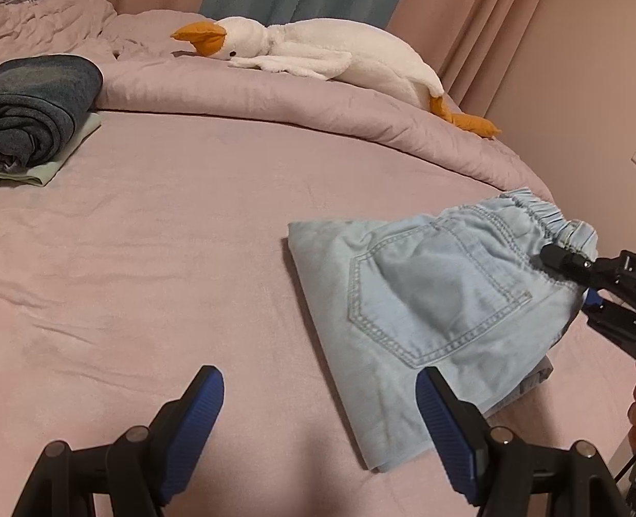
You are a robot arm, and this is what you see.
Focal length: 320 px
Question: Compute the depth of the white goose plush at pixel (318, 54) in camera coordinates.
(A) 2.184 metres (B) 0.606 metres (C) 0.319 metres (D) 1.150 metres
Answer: B

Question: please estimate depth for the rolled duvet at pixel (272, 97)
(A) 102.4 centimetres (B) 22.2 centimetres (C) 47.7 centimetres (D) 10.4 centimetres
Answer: C

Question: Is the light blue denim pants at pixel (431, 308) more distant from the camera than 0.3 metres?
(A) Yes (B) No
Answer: B

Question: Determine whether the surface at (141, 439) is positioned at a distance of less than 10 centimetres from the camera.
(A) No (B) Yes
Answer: B

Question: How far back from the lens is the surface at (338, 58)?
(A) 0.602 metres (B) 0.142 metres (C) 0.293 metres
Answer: A

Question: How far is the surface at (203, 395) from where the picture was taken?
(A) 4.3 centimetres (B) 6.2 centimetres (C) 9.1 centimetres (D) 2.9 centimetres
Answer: C

